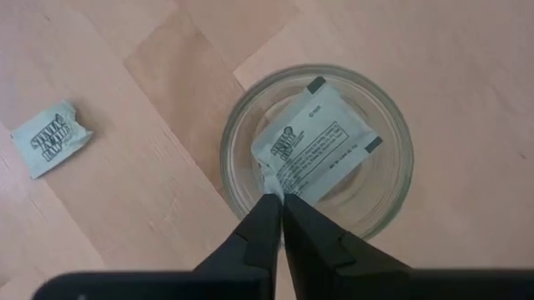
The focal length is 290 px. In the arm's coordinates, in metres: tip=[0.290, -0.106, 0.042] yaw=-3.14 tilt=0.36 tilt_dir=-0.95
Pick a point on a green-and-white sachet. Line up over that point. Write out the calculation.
Green-and-white sachet: pixel (317, 150)
Where the gripper would land: (288, 186)
Gap right in the image ≈ 0.015 m
Gap up in the image ≈ 0.022 m
Image right, in the arm's axes = (cos(yaw), sin(yaw)) = (cos(-3.14), sin(-3.14)) = (-1.000, -0.002)
Image up, in the arm's axes = (-sin(yaw), cos(yaw)) = (0.002, -1.000)
Move = gap right · image right + gap up · image up = 0.015 · (-1.000, -0.002) + 0.022 · (0.002, -1.000) = (-0.015, -0.022) m
Goal = tip + move = (0.290, -0.106) + (-0.015, -0.022) = (0.275, -0.128) m
Length of the move = √((-0.015)² + (-0.022)²) = 0.027 m
Lined up to begin with (within 0.02 m)? 0.027 ≥ 0.02, so no
